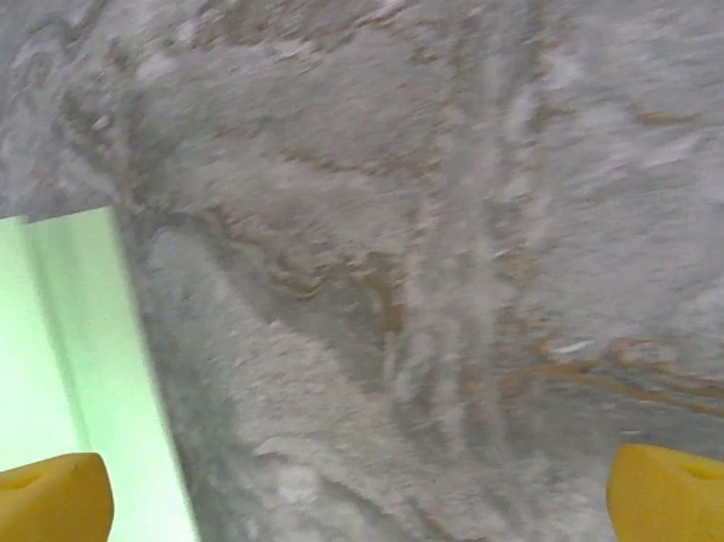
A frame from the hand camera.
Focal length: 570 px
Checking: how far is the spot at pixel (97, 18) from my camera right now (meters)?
~0.348 meters
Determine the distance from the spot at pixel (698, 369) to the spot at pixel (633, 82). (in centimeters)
~7.6 centimeters
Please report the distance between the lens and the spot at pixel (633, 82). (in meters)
~0.151 meters
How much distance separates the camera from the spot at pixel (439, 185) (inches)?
~7.4 inches
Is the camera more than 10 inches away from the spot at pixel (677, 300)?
no
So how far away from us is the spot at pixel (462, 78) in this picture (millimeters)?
~183 millimeters
